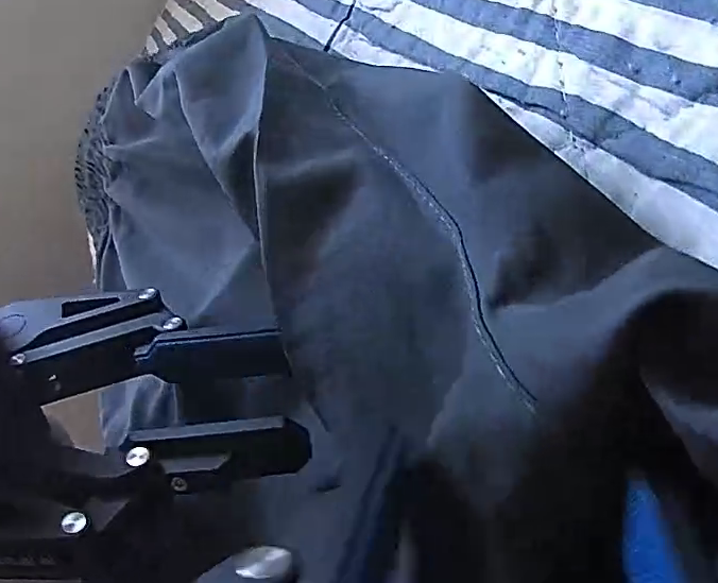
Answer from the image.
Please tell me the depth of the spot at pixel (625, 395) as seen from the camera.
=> 0.101 metres
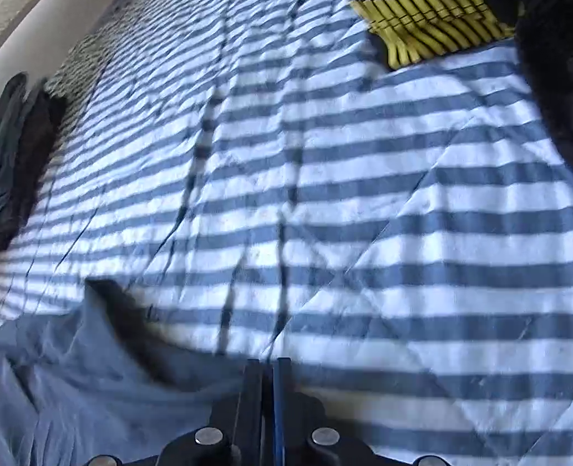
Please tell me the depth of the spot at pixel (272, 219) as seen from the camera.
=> 0.173 metres
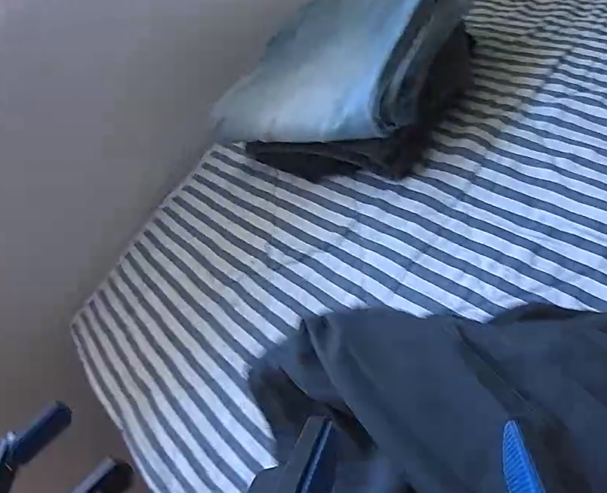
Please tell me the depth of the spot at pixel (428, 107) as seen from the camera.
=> 0.498 metres
